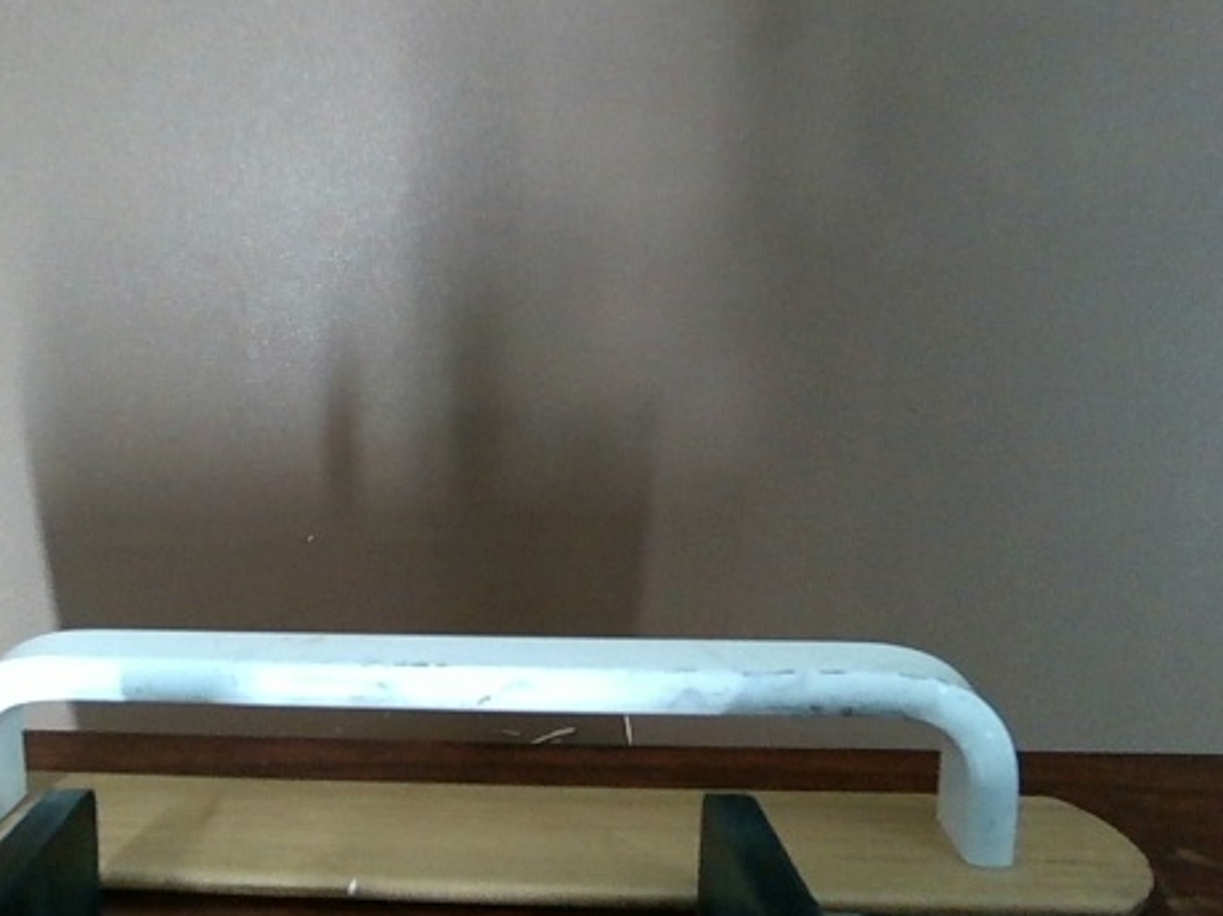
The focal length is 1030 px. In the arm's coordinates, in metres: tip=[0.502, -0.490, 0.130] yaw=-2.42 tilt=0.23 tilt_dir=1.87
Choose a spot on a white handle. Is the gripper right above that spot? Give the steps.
White handle: pixel (460, 673)
Where the gripper would land: (402, 819)
Gap right in the picture ≈ 0.010 m
Gap up in the picture ≈ 0.028 m
Picture right, in the arm's axes = (cos(yaw), sin(yaw)) = (cos(-2.42), sin(-2.42)) = (-0.751, -0.661)
Picture up, in the arm's axes = (-sin(yaw), cos(yaw)) = (0.661, -0.751)
Move = gap right × picture right + gap up × picture up = 0.010 × (-0.751, -0.661) + 0.028 × (0.661, -0.751) = (0.011, -0.028) m
Target = tip + move = (0.502, -0.490) + (0.011, -0.028) = (0.513, -0.518) m
Length of the move = √(0.011² + (-0.028)²) = 0.030 m
Lined up (within 0.02 m)? 0.030 ≥ 0.02, so no
